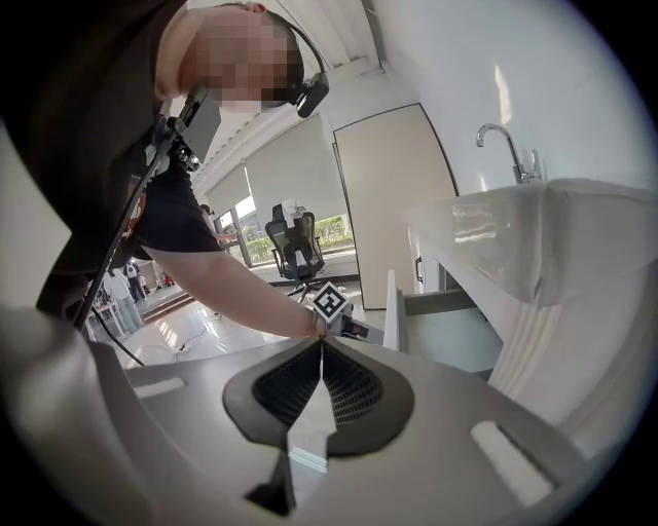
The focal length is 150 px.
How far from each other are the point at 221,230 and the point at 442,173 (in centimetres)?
448.7

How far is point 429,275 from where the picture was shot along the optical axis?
47.5 cm

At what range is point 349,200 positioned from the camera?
137.5 cm

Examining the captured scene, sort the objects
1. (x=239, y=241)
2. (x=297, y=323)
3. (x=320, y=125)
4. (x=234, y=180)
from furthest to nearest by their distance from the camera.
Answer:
1. (x=239, y=241)
2. (x=234, y=180)
3. (x=320, y=125)
4. (x=297, y=323)

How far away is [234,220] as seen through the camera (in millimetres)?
3239

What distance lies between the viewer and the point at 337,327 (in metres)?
0.29

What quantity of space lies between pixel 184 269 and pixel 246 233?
338.5cm

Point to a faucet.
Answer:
[507,143]

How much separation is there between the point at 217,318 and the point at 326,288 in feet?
8.09

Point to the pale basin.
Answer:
(556, 236)

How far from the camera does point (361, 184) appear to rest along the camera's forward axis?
1306mm

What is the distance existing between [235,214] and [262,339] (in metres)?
2.89

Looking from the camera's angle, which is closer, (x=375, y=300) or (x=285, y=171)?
(x=375, y=300)

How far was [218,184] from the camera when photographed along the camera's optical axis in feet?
10.22

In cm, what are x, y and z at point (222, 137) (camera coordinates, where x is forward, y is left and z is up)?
(207.3, 184.3, 221.6)

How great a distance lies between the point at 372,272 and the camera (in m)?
1.34

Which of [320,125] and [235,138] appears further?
[235,138]

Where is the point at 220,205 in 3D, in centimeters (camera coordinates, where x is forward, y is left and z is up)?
(327.2, 253.1, 129.8)

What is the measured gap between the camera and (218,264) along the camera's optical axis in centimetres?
24.0
